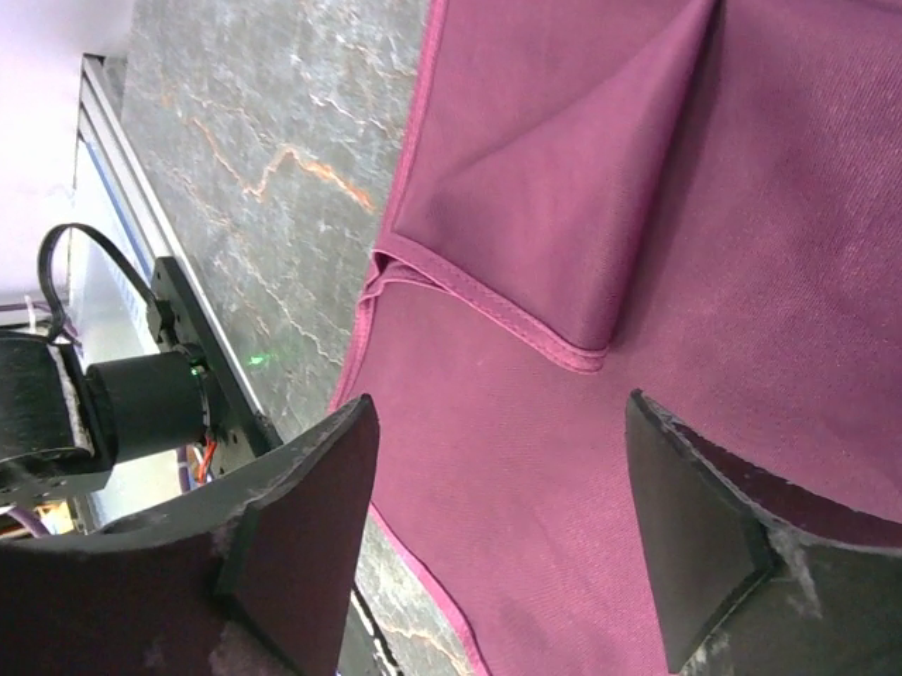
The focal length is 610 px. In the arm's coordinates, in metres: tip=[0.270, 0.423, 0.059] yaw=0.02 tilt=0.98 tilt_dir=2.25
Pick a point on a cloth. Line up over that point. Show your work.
Cloth: at (749, 204)
Where the gripper would land: (601, 377)
Gap right in the image: about 0.039 m
Gap up in the image: about 0.049 m
Image right, in the arm's axes = (cos(yaw), sin(yaw)) = (cos(0.02), sin(0.02)) = (1.000, 0.020)
Image up, in the arm's axes = (-sin(yaw), cos(yaw)) = (-0.020, 1.000)
Move = gap right * image right + gap up * image up = 0.039 * (1.000, 0.020) + 0.049 * (-0.020, 1.000) = (0.038, 0.050) m
Target = tip + move = (0.270, 0.423) + (0.038, 0.050) = (0.308, 0.473) m
Distance to move = sqrt(0.038^2 + 0.050^2) = 0.063 m
Lined up to begin with (within 0.02 m)? 0.063 >= 0.02, so no
